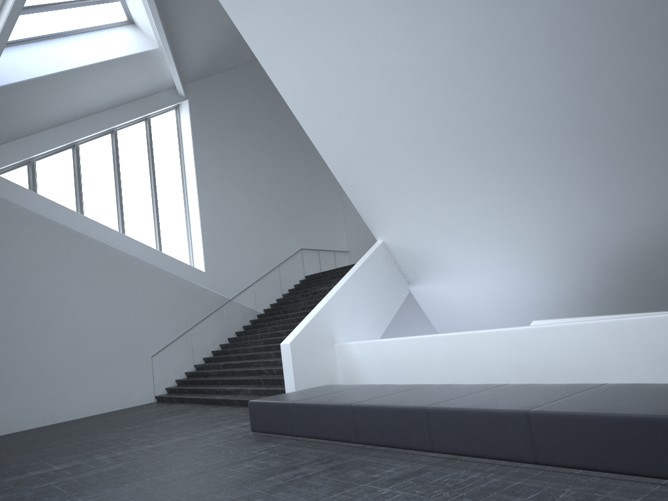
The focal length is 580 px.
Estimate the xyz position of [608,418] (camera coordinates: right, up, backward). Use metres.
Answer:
(2.06, -1.26, -4.33)

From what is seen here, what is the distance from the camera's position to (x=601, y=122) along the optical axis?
8873mm

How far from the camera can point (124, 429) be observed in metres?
11.3

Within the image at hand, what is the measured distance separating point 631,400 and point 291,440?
14.1ft

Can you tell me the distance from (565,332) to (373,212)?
7.58 metres

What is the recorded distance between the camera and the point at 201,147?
19.5 metres

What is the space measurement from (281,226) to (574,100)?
48.1 ft

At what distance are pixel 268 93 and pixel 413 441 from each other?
19.4 m

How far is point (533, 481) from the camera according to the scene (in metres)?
4.79

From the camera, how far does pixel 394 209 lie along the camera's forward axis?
14.7 meters

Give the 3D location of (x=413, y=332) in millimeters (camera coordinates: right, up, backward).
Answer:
(3146, -3223, -22778)

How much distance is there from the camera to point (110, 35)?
50.7 ft

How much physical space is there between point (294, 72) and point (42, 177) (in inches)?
310

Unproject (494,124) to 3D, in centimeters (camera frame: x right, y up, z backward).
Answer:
(282, 221, -1019)

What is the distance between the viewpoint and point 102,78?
50.1 feet

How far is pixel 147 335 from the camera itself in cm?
1645

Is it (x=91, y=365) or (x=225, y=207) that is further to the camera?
(x=225, y=207)

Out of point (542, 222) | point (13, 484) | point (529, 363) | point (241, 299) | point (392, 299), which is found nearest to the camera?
point (13, 484)

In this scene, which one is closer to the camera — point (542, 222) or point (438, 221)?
point (542, 222)

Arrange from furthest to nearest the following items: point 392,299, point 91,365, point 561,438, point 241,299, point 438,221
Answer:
point 241,299 > point 392,299 > point 91,365 > point 438,221 > point 561,438

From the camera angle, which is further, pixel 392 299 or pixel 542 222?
pixel 392 299

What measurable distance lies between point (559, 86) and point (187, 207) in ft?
43.9

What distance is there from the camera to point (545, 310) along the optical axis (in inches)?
583
